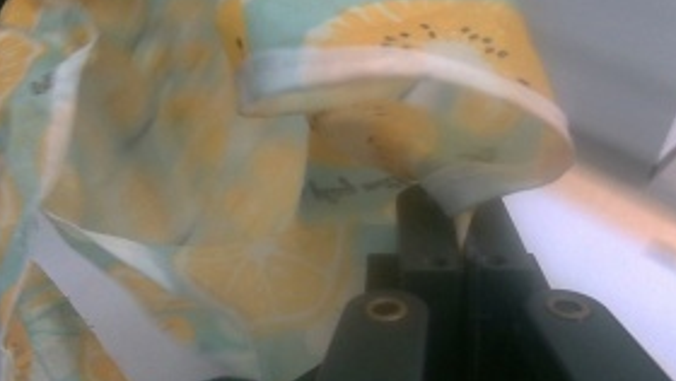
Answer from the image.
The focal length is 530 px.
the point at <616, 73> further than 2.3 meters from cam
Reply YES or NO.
NO
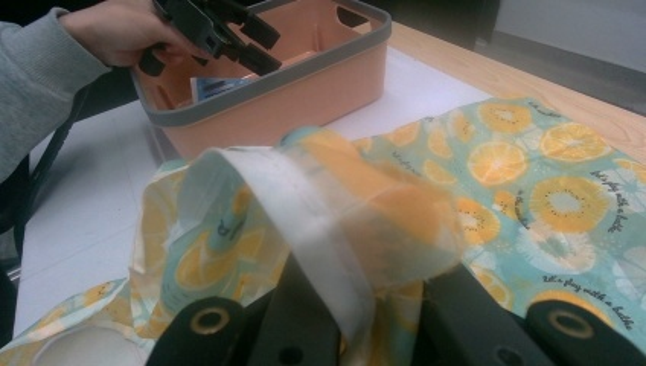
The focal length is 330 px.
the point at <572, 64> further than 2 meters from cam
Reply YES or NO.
NO
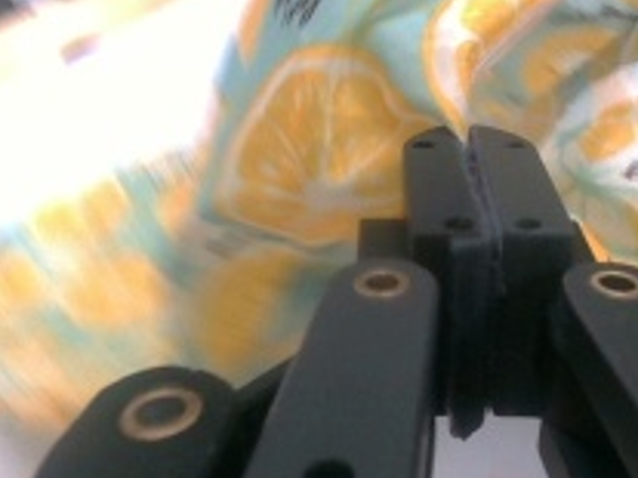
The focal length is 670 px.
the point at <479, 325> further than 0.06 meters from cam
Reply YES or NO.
YES
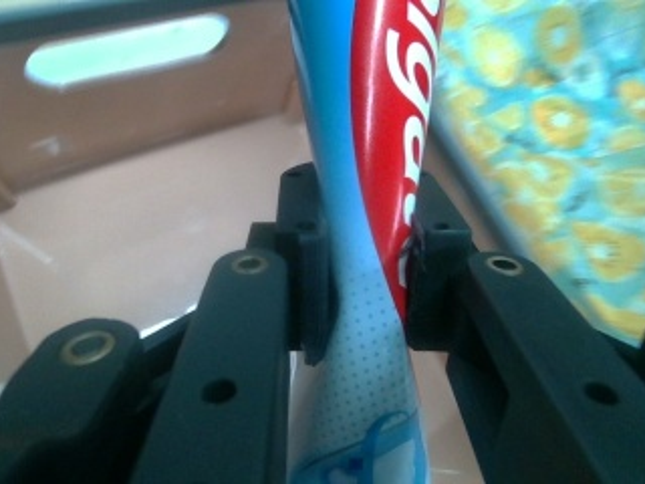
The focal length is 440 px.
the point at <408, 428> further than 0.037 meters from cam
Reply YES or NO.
YES
